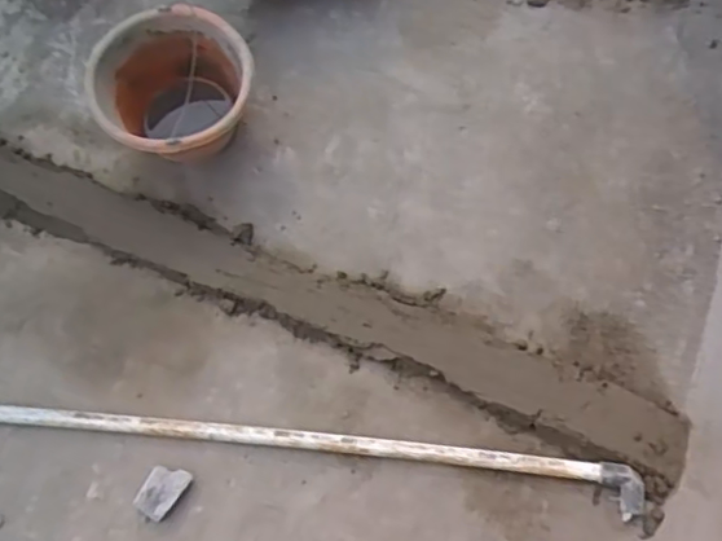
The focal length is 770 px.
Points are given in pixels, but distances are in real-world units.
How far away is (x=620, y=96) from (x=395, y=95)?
40.9 cm

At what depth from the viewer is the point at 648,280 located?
4.239 ft

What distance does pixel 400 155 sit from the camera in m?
1.371

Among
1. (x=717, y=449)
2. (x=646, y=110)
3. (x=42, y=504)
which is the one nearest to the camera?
(x=717, y=449)

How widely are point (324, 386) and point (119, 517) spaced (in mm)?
383

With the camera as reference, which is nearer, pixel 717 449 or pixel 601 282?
pixel 717 449

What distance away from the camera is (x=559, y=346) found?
126.5 centimetres

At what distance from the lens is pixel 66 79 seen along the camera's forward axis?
55.11 inches

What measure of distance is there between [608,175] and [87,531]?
105.7 centimetres

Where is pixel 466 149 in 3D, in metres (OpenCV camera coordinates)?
(0.189, -0.217, 1.366)

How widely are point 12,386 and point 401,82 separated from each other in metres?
0.859

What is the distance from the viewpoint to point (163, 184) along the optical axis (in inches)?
52.79

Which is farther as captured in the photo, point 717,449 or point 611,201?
point 611,201

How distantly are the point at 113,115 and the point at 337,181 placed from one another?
0.394 meters

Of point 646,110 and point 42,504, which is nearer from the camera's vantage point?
point 42,504

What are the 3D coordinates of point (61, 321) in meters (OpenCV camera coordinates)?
(-0.518, 0.088, 1.326)

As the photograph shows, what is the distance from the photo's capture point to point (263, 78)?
1391mm

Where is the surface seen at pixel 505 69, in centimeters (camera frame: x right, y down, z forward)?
(26.7, -37.3, 140.7)

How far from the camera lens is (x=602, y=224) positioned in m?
1.322

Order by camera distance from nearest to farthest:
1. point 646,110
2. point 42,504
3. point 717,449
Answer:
1. point 717,449
2. point 42,504
3. point 646,110

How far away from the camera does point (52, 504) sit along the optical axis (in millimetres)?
1223

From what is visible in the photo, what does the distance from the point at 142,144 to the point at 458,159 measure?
1.782 ft

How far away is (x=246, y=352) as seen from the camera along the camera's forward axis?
4.196 ft
